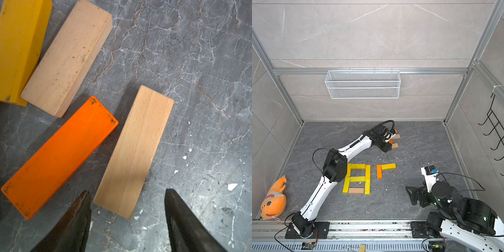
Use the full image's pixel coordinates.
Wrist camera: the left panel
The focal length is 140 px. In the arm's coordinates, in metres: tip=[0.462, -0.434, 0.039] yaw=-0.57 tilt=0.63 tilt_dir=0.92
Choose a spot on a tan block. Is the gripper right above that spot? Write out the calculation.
Tan block: at (134, 150)
Where the gripper would land: (128, 197)
Gap right in the image ≈ 0.005 m
Gap up in the image ≈ 0.031 m
Image right, in the arm's axes = (cos(yaw), sin(yaw)) = (cos(-0.57), sin(-0.57)) = (0.842, -0.540)
Image up, in the arm's axes = (-sin(yaw), cos(yaw)) = (0.540, 0.842)
Move = gap right × image right + gap up × image up = 0.005 × (0.842, -0.540) + 0.031 × (0.540, 0.842) = (0.021, 0.023) m
Goal = tip + move = (0.462, -0.434) + (0.021, 0.023) = (0.483, -0.411) m
Distance to move = √(0.021² + 0.023²) = 0.031 m
Lined up (within 0.02 m)? 0.031 ≥ 0.02, so no
